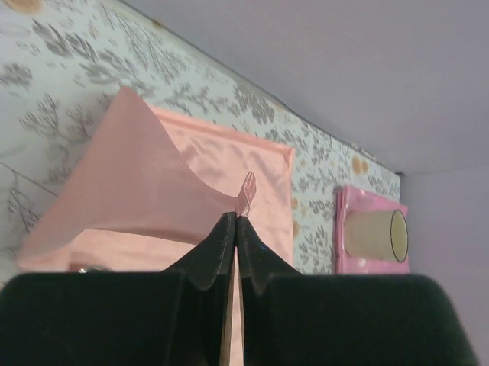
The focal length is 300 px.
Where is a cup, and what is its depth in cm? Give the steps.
Pixel: (376, 234)
Opposite edges: (344, 236), (407, 236)
Span in pixels = 407 - 344 = 63 px
Real span ≈ 10.9 cm
Distance = focal length · real span / span in pixels = 300 · 10.9 / 63 = 51.9 cm
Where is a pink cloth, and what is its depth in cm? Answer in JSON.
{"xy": [150, 187], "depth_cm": 26.8}
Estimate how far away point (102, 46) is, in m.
0.271
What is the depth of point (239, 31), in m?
0.329
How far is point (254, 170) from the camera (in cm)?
39.0
